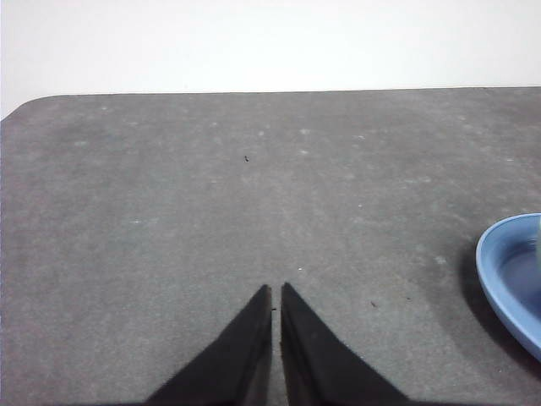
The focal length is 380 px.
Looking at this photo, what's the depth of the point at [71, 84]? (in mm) I'd estimate 659 mm.
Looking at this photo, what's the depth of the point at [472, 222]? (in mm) I'd estimate 374 mm.
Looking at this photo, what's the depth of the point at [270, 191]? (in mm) I'd estimate 413 mm.
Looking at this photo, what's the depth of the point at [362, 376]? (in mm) I'd estimate 73 mm.
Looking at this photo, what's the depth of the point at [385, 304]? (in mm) I'd estimate 281 mm.
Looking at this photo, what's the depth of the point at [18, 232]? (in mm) I'd estimate 341 mm.
